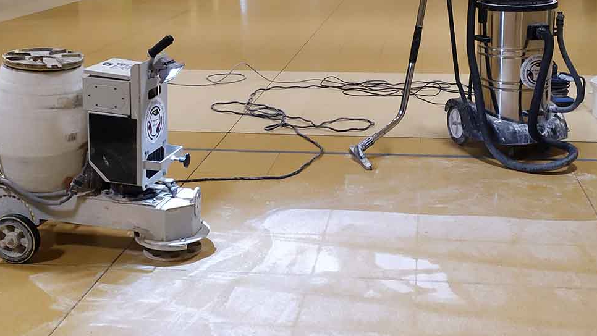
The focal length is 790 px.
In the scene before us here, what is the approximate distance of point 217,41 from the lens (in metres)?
7.33

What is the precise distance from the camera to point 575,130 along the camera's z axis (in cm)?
436

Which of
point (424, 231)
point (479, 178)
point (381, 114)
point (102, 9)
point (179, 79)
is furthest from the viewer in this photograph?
point (102, 9)

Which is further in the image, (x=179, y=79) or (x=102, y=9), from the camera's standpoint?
(x=102, y=9)

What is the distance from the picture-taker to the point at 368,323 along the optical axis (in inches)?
95.8

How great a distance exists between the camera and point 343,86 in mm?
5397

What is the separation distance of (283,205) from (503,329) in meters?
1.25

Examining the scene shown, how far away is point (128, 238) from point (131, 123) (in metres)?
0.58

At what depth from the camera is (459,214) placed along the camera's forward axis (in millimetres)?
3247

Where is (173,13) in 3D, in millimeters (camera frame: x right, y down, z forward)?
(-1442, -1780, 9076)

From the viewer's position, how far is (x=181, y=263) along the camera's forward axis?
286 cm

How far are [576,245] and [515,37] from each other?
48.4 inches

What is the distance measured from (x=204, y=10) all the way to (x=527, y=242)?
7118 millimetres

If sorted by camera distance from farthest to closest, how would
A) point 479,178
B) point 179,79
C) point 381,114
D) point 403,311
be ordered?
point 179,79 > point 381,114 > point 479,178 > point 403,311

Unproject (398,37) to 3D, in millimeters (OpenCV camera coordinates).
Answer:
(936, -1219, 7350)

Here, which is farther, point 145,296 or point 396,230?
point 396,230

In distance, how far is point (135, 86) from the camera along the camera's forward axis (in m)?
2.63

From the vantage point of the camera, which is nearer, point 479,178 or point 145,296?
point 145,296

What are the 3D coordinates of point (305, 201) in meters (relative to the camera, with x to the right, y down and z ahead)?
(0.03, 0.14, 3.43)

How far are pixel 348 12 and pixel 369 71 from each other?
334 cm

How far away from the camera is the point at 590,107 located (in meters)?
4.82

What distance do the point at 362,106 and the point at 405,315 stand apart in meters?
2.57

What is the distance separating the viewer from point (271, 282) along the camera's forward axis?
8.87ft
